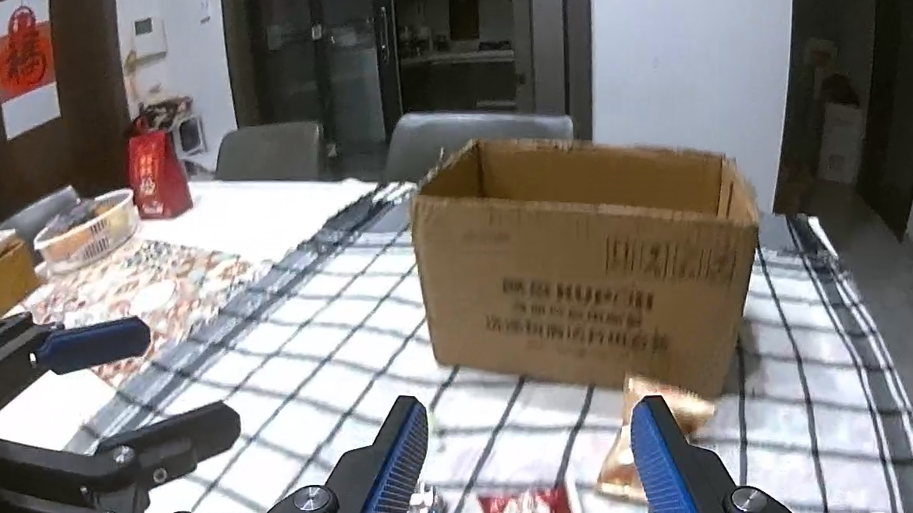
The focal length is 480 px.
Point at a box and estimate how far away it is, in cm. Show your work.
Position in the image: (585, 278)
Opposite edges: (411, 244), (749, 279)
Size in pixels = sqrt((749 - 411)^2 + (279 - 244)^2) = 340 px
True size ≈ 22.6 cm
Depth = focal length * true size / size in pixels = 480 * 22.6 / 340 = 31.9 cm
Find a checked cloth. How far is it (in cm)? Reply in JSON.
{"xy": [335, 333], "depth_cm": 43.2}
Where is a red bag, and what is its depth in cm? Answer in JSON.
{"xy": [160, 177], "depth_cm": 73.5}
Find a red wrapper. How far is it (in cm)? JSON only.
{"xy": [527, 512], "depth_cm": 24.8}
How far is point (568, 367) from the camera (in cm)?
35.2
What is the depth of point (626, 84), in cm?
131.6
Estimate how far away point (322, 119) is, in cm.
178.8
